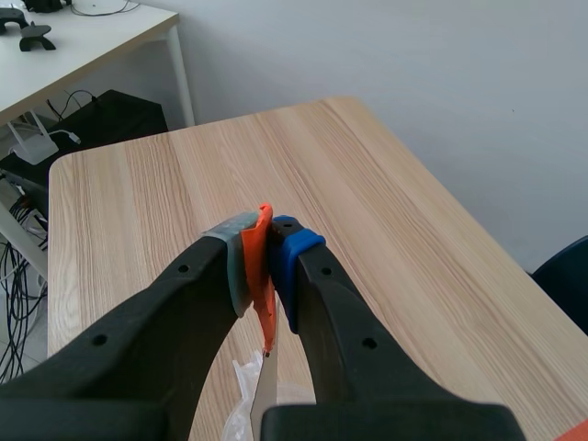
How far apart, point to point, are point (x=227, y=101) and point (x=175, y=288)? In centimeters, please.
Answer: Around 122.2 cm, point to point.
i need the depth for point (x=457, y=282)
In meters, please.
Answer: Depth: 0.481 m.
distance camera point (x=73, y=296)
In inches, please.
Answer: The camera is 17.8 in from point (x=73, y=296).
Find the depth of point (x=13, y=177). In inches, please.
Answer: 38.4 in, roughly.
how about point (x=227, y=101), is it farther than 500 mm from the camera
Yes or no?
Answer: yes
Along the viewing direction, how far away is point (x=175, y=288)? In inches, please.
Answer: It's about 3.2 in away.
